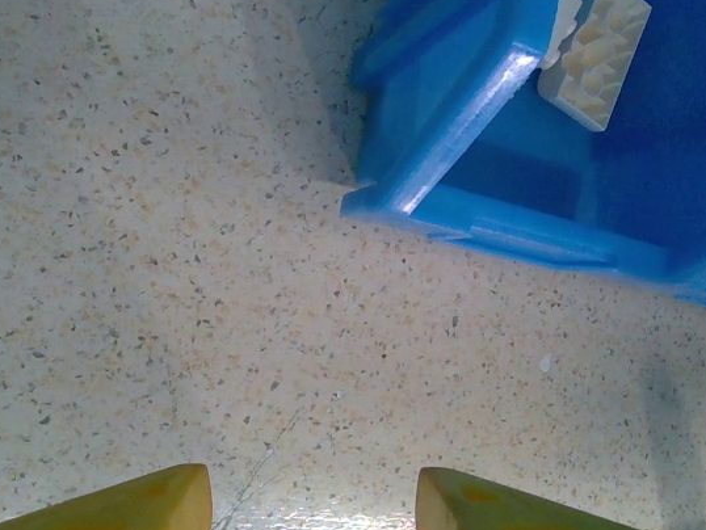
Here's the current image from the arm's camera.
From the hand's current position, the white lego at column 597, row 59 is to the right.
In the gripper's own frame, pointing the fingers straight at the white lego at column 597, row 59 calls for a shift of 129 millimeters to the right and 68 millimeters up.
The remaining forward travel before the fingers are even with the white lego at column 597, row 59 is 193 millimeters.
